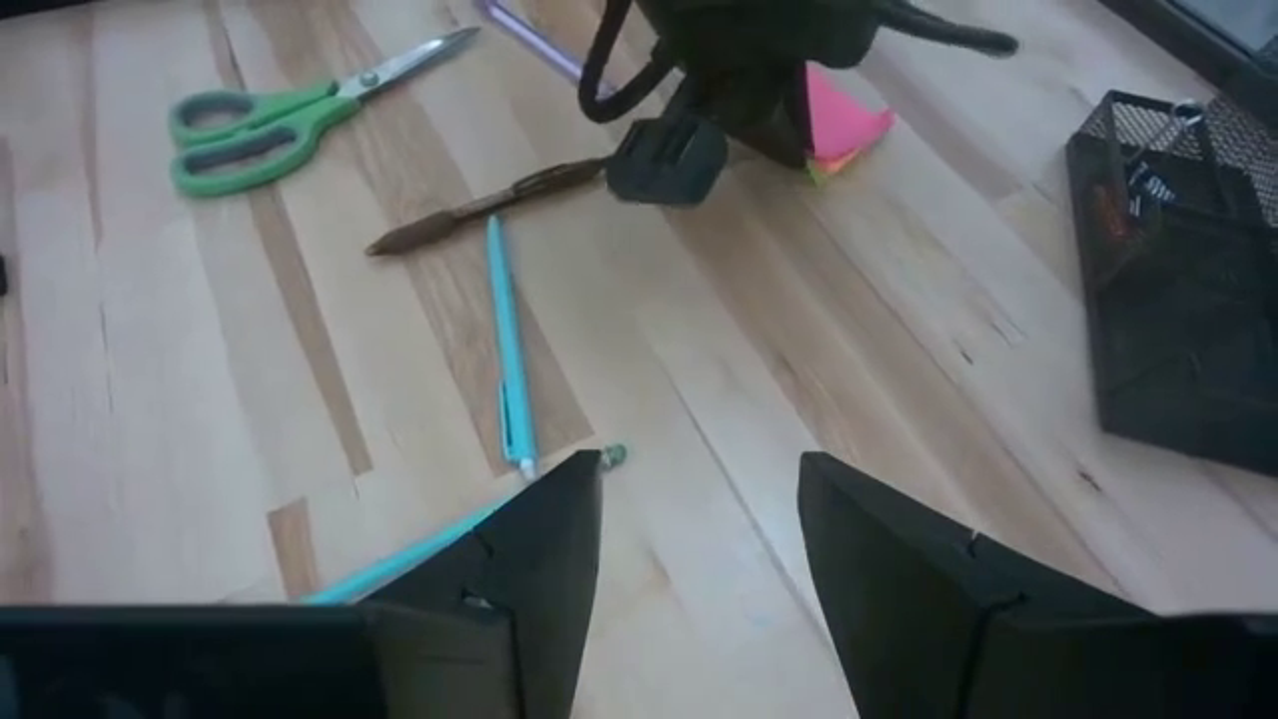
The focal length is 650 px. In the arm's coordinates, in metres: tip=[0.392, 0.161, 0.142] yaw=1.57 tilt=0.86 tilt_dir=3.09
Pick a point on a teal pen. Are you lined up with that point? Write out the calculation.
Teal pen: at (512, 390)
Going straight down, the gripper lands at: (641, 609)
Gap right in the image ~ -0.058 m
Gap up in the image ~ 0.090 m
Image right, in the arm's axes = (cos(yaw), sin(yaw)) = (cos(1.57), sin(1.57)) = (0.001, 1.000)
Image up, in the arm's axes = (-sin(yaw), cos(yaw)) = (-1.000, 0.001)
Move = gap right * image right + gap up * image up = -0.058 * (0.001, 1.000) + 0.090 * (-1.000, 0.001) = (-0.090, -0.058) m
New position = tip + move = (0.392, 0.161) + (-0.090, -0.058) = (0.302, 0.103) m
Length of the move = sqrt((-0.090)**2 + (-0.058)**2) = 0.107 m
Lined up (within 0.02 m)? 0.107 >= 0.02, so no
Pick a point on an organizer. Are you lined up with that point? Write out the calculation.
Organizer: at (1179, 236)
Going straight down, the gripper lands at: (641, 609)
Gap right in the image ~ 0.272 m
Gap up in the image ~ 0.177 m
Image right, in the arm's axes = (cos(yaw), sin(yaw)) = (cos(1.57), sin(1.57)) = (0.001, 1.000)
Image up, in the arm's axes = (-sin(yaw), cos(yaw)) = (-1.000, 0.001)
Move = gap right * image right + gap up * image up = 0.272 * (0.001, 1.000) + 0.177 * (-1.000, 0.001) = (-0.177, 0.272) m
New position = tip + move = (0.392, 0.161) + (-0.177, 0.272) = (0.215, 0.433) m
Length of the move = sqrt((-0.177)**2 + 0.272**2) = 0.325 m
Lined up (within 0.02 m)? 0.325 >= 0.02, so no
